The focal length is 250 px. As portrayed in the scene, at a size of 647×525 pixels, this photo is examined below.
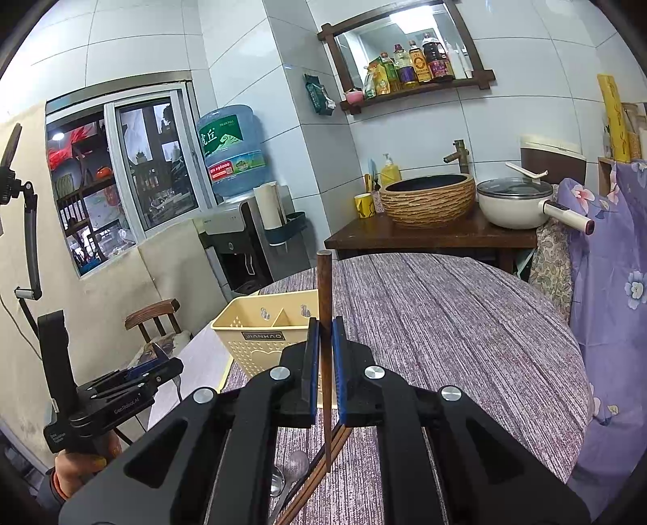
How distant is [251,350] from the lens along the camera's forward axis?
0.270 m

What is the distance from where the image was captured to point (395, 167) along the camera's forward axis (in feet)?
3.623

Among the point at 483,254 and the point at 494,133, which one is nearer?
the point at 483,254

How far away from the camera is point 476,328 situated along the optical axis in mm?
343

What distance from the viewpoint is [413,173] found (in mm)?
1099

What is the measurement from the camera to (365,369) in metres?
0.081

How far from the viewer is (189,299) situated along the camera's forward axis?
1.010 m

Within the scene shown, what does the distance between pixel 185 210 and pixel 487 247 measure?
1.248 m

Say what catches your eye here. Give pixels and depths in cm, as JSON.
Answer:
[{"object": "wicker basin", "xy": [429, 198], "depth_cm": 72.1}, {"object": "white pan", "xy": [518, 202], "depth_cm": 52.5}, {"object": "brown wooden chopstick", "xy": [324, 283], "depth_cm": 11.0}, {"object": "caddy", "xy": [271, 331], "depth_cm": 24.6}, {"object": "purple striped cloth", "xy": [445, 323], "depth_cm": 38.0}]

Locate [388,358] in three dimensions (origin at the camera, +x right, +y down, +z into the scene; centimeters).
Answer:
(9.9, 15.0, 35.4)

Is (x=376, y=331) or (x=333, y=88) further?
(x=333, y=88)

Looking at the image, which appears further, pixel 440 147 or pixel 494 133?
pixel 440 147

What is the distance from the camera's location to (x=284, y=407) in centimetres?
6.7

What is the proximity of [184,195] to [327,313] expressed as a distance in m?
1.200

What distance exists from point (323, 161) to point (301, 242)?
0.378 meters

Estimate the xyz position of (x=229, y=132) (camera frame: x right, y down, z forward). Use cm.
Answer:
(-37.0, -50.2, 83.1)

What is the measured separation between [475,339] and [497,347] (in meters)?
0.042

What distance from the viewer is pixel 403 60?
2.582 ft
